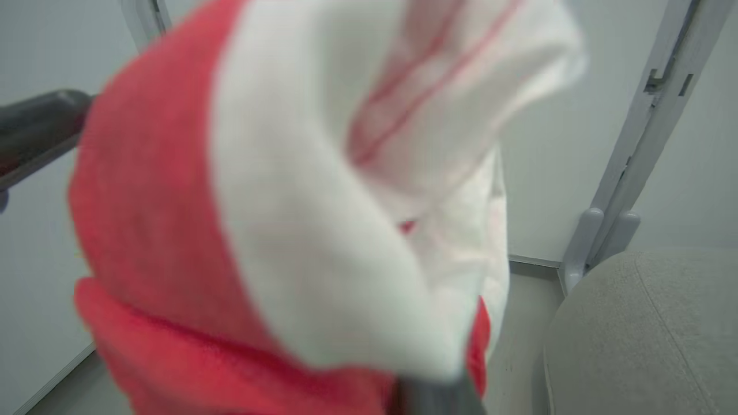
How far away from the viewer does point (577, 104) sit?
0.49m
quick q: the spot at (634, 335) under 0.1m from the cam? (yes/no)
no
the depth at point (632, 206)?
0.55m
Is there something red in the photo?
Yes, part of the item close to the camera is red.
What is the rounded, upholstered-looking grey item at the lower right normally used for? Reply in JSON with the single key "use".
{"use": "sitting on"}
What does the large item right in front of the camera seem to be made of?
It seems to be made of soft fabric.
